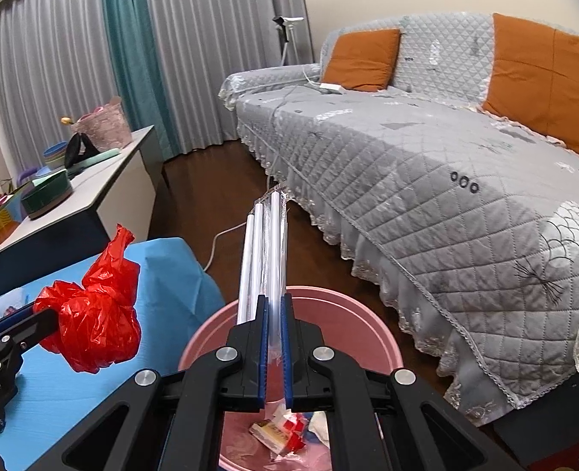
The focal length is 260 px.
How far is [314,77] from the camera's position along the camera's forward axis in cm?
158.3

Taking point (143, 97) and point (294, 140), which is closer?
point (294, 140)

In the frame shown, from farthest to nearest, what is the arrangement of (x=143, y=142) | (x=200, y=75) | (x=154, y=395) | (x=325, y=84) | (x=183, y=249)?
(x=200, y=75)
(x=325, y=84)
(x=143, y=142)
(x=183, y=249)
(x=154, y=395)

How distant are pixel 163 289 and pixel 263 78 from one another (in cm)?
160.8

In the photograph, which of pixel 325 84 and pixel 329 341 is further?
pixel 325 84

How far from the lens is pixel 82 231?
38.1 cm

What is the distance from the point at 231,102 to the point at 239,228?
987 mm

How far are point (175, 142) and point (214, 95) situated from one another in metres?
0.520

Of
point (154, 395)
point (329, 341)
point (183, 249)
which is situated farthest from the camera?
point (183, 249)

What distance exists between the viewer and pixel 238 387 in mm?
66

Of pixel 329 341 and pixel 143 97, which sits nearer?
pixel 329 341

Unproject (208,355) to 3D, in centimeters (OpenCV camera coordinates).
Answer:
(-2.5, 3.8, 7.5)

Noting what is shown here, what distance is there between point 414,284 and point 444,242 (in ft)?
0.405

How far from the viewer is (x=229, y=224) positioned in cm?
106.4

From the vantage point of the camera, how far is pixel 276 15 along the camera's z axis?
1.712 meters

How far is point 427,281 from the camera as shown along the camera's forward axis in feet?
1.311

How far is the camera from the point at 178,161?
1.978 m

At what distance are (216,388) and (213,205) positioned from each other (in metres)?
1.226

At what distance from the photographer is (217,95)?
1919 millimetres

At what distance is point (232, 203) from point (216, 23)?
65.34 inches

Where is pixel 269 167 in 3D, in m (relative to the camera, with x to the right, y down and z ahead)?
(-0.087, -0.298, 1.129)

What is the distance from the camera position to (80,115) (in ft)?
4.922

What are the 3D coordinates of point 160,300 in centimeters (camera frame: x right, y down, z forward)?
(-19.0, 9.6, 34.7)
